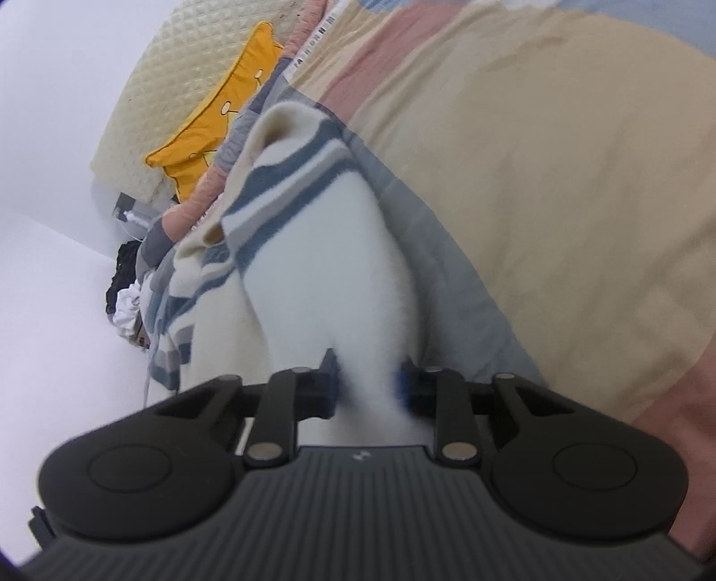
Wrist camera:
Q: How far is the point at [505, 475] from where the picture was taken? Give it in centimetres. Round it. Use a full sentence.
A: The distance between the lens and the point at [505, 475] is 5 centimetres.
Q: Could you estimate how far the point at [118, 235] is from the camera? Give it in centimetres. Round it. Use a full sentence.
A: In camera coordinates, the point at [118, 235] has a depth of 135 centimetres.
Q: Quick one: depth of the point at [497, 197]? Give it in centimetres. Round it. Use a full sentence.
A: Relative to the camera, the point at [497, 197] sits at a depth of 18 centimetres.
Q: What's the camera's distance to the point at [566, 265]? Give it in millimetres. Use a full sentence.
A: The point at [566, 265] has a depth from the camera of 139 millimetres.
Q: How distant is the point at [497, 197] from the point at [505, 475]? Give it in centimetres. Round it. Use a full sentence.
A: As the crow flies, the point at [505, 475] to the point at [497, 197] is 17 centimetres.
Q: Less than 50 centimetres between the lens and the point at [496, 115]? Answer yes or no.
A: yes
